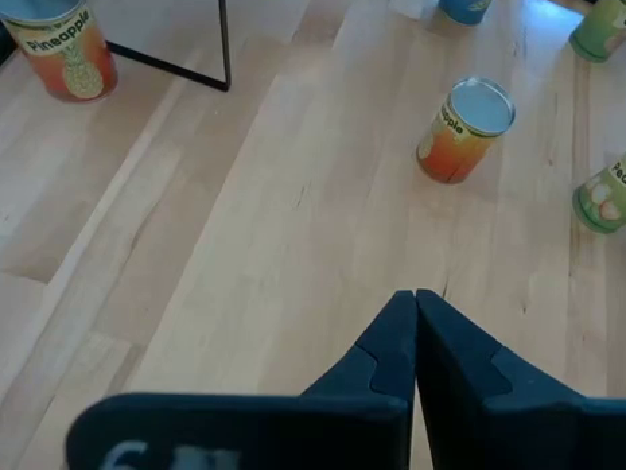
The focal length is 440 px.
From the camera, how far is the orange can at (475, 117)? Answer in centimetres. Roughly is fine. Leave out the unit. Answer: 41
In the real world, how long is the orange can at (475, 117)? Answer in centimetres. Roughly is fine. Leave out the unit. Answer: 11
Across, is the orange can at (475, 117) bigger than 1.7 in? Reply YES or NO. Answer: YES
